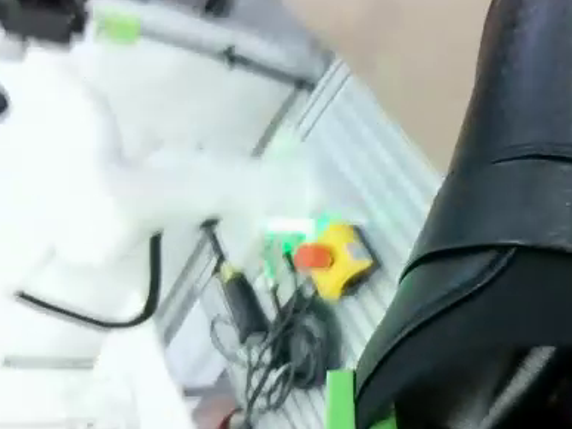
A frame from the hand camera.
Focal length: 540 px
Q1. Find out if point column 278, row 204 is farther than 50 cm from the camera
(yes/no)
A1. yes

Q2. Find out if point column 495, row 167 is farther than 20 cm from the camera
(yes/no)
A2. no

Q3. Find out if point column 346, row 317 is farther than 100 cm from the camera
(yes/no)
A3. no

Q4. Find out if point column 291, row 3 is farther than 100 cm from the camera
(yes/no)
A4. no

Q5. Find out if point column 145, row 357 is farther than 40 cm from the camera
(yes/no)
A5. yes

